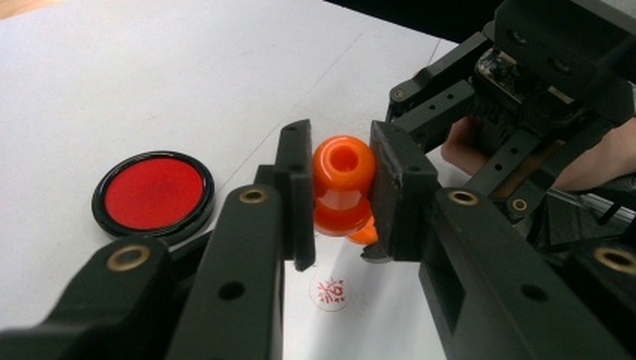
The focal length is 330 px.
Q: Give me the range from the camera to the orange stamp @ (x=344, y=170). Reply in plain English.
A: Roughly 3.9 in.
Q: How far is pixel (x=426, y=207) located from the orange stamp @ (x=344, y=170)? Reply in plain English.
A: 1.1 in
Q: Is pixel (x=398, y=158) more distant from the camera than 7 in? Return a boolean.
A: False
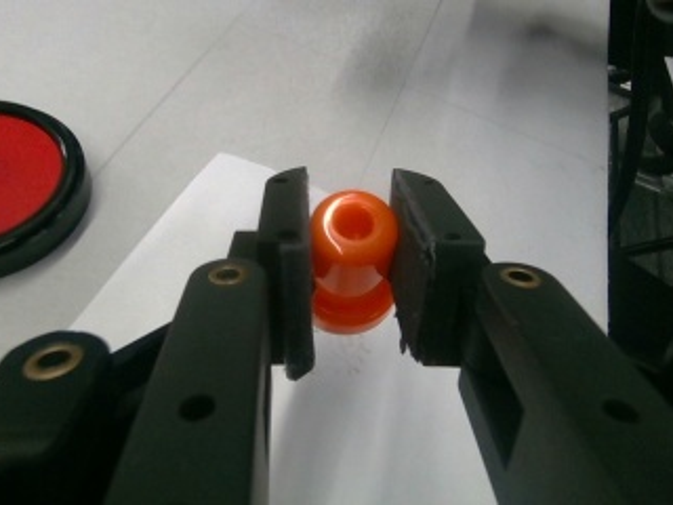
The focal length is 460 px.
Q: Give me the range from the camera to the orange stamp @ (x=352, y=261). Reply in plain English.
A: Roughly 3.7 in.
Q: How far is the orange stamp @ (x=352, y=261) located from pixel (x=493, y=57)? Reply in plain English.
A: 8.4 in
Q: Is pixel (x=169, y=47) more distant from the camera than 20 in? Return a boolean.
A: False
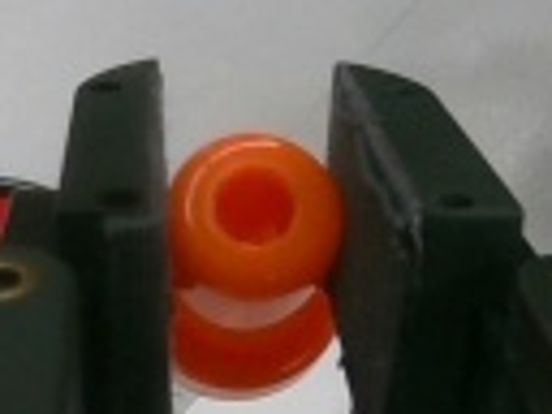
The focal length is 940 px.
Q: Give me the range from the camera to pixel (x=157, y=260). Reply in plain English.
A: Roughly 3.0 in.
Q: How far is the orange bottle @ (x=252, y=260) located from pixel (x=463, y=269)? Reply in plain English.
A: 1.0 in
Q: Is the orange bottle @ (x=252, y=260) more distant from the camera than 6 in? Return a boolean.
A: False
